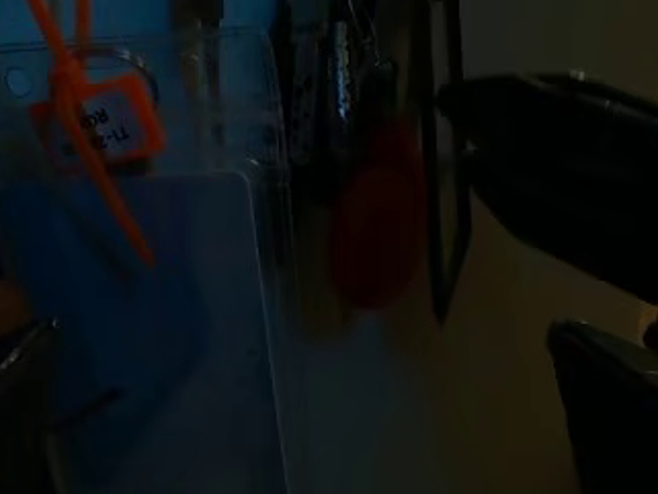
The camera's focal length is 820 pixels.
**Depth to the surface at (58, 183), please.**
It's about 127 mm away.

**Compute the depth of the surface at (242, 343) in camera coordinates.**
It's roughly 136 mm from the lens.

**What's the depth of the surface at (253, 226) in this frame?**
Looks like 128 mm.

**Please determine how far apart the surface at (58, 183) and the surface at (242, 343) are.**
The distance is about 40 mm.

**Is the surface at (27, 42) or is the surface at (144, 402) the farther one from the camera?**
It's the surface at (144, 402).

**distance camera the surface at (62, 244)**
Roughly 132 mm from the viewpoint.

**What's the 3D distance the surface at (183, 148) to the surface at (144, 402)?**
Close to 47 mm.

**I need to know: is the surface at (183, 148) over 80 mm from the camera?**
yes

